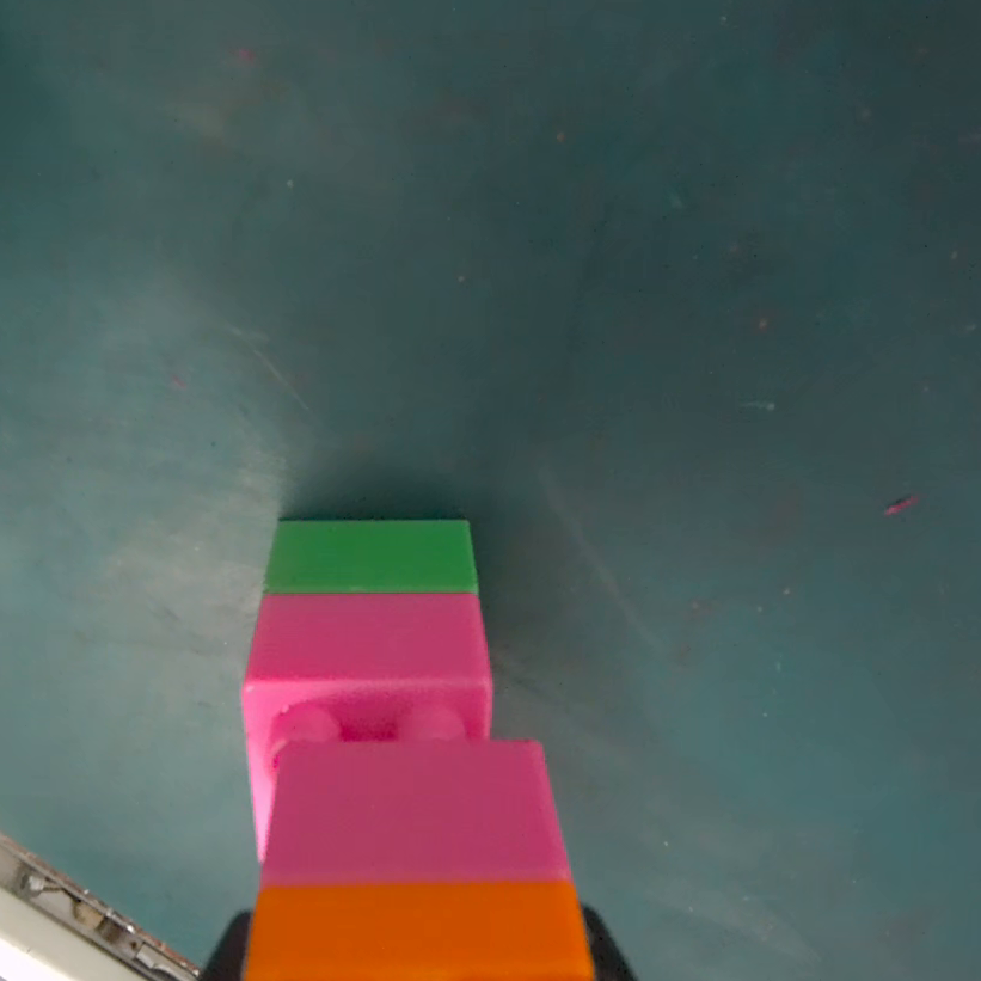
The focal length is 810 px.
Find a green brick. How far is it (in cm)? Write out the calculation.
Pixel: (373, 555)
Opposite edges: (270, 557), (473, 556)
Span in the image = √((473 - 270)² + (557 - 556)²) = 203 px
Physical span ≈ 3.2 cm
Distance from the camera = focal length · physical span / span in the image = 810 · 3.2 / 203 = 12.8 cm
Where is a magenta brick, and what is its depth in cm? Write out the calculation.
Pixel: (412, 814)
Opposite edges: (269, 816), (554, 810)
Span in the image = √((554 - 269)² + (816 - 810)²) = 285 px
Physical span ≈ 2.9 cm
Distance from the camera = focal length · physical span / span in the image = 810 · 2.9 / 285 = 8.2 cm
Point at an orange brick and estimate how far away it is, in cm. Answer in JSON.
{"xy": [412, 955], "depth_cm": 6.9}
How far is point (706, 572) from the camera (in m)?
0.14
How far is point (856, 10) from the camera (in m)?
0.11
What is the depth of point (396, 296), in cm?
12.1
